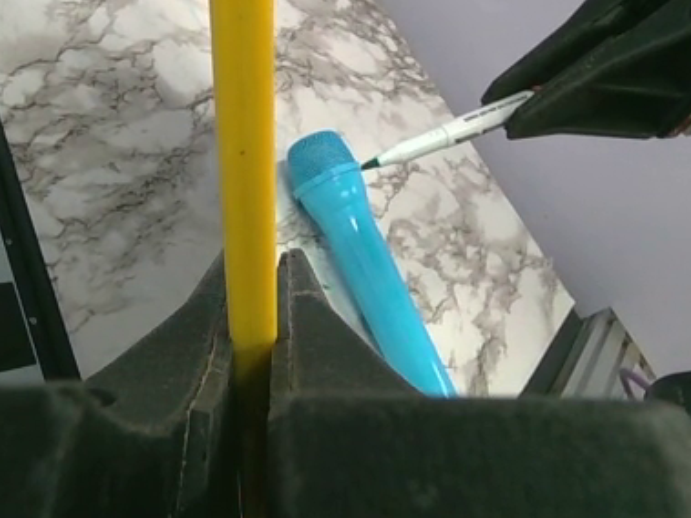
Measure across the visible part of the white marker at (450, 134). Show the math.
Physical span ≈ 6.4 cm
Edge pixels: (377, 167), (522, 103)
Span in pixels = sqrt((522 - 377)^2 + (167 - 103)^2) = 158 px
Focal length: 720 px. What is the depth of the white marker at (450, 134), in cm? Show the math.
Distance = focal length * physical span / span in pixels = 720 * 6.4 / 158 = 29.2 cm
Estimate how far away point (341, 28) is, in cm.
70.7
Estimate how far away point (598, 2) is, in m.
0.282
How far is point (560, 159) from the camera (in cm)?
79.9
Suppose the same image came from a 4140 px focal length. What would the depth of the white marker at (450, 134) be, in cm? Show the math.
Distance = focal length * physical span / span in pixels = 4140 * 6.4 / 158 = 167.7 cm
